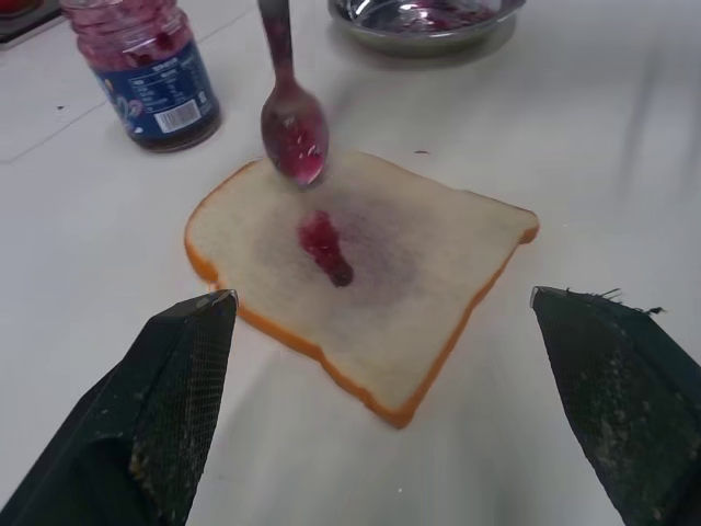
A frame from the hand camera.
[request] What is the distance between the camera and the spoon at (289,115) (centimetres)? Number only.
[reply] 17.8
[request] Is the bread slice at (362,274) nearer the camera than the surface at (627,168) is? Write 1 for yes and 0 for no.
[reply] 1
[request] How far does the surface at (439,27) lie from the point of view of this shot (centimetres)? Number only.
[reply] 31.4
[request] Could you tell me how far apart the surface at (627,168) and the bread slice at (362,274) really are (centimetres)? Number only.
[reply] 14.8
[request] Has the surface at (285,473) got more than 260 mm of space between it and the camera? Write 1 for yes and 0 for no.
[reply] 0
